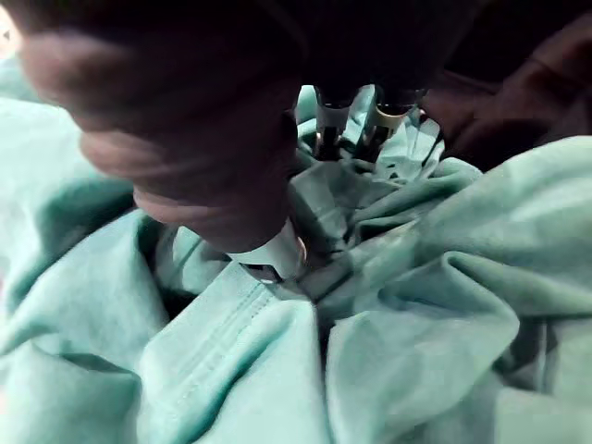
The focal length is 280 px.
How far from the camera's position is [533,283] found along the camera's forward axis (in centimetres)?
9.6

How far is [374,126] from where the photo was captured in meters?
0.11

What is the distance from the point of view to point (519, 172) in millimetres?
98

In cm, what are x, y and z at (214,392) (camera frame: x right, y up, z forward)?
(-2.2, -4.8, 8.4)

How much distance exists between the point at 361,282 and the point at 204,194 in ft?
0.23

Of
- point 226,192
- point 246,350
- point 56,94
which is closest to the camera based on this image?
point 56,94

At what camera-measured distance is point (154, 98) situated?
1.74 inches

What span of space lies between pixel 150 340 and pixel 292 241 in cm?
5.9

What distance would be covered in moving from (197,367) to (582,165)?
144 millimetres

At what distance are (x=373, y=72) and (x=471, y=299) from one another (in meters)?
0.08

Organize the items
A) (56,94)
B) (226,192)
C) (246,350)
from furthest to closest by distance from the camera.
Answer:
(246,350)
(226,192)
(56,94)

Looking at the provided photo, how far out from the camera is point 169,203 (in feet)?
0.21

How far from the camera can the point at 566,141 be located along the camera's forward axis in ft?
0.31

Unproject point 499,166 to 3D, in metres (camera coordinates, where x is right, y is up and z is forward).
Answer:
(0.077, 0.024, 0.102)

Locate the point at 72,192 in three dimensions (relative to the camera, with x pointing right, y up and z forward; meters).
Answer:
(-0.065, 0.012, 0.085)

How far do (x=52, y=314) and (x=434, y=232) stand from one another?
0.454ft

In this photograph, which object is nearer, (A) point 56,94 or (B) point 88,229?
(A) point 56,94

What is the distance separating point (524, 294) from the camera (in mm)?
96

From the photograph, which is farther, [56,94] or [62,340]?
[62,340]

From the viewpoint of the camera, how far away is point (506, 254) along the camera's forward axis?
100 millimetres

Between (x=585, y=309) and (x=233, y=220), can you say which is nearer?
(x=233, y=220)

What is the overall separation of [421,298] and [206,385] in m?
0.08

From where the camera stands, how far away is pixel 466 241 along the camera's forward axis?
4.06 inches
